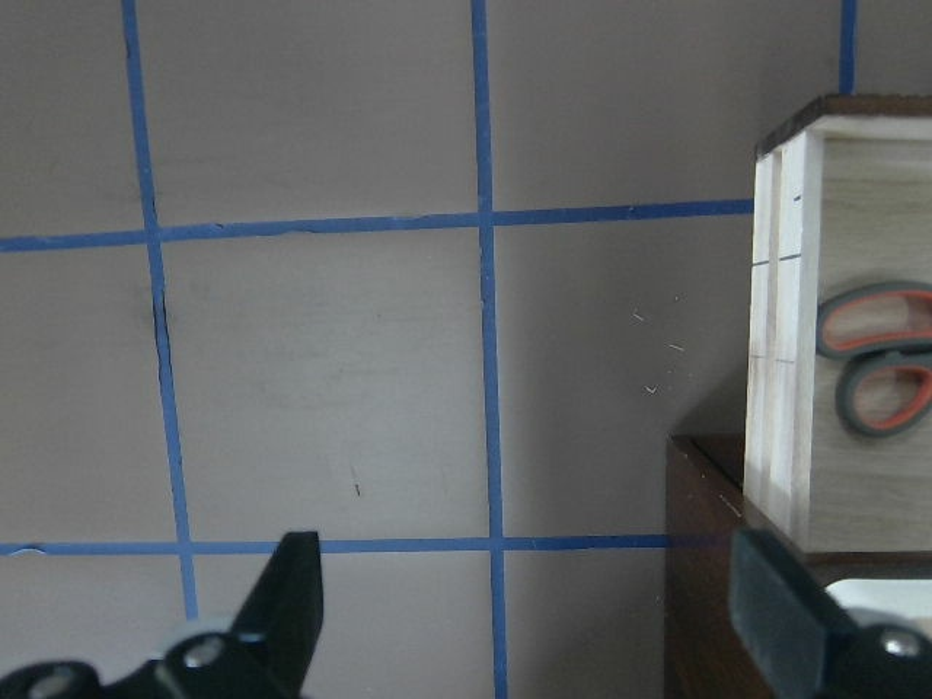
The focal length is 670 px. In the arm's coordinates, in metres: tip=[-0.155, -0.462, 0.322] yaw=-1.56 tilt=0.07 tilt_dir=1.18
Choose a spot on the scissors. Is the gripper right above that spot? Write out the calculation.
Scissors: at (875, 326)
Going straight down, the gripper lands at: (515, 395)
Gap right in the picture ~ 0.191 m
Gap up in the picture ~ 0.053 m
Picture right, in the arm's axes = (cos(yaw), sin(yaw)) = (cos(-1.56), sin(-1.56)) = (0.011, -1.000)
Picture up, in the arm's axes = (-sin(yaw), cos(yaw)) = (1.000, 0.011)
Move = gap right * picture right + gap up * picture up = 0.191 * (0.011, -1.000) + 0.053 * (1.000, 0.011) = (0.055, -0.190) m
New position = tip + move = (-0.155, -0.462) + (0.055, -0.190) = (-0.100, -0.652) m
Length of the move = sqrt(0.055**2 + (-0.190)**2) = 0.198 m
Lined up (within 0.02 m)? 0.198 >= 0.02, so no
